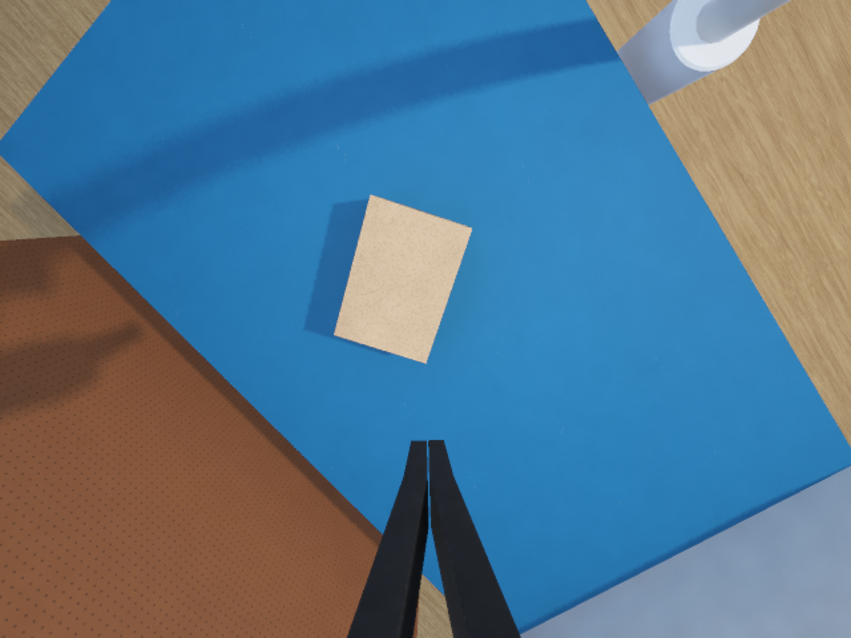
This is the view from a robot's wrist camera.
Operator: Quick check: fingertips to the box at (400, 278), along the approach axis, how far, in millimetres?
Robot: Roughly 300mm
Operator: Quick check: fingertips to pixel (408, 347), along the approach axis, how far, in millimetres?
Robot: Roughly 299mm
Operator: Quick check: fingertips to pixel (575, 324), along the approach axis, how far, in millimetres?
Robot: Roughly 354mm
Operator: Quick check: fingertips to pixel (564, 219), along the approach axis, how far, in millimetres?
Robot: Roughly 357mm
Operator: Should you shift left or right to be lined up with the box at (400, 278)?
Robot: Left
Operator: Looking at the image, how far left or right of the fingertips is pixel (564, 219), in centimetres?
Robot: 18cm right
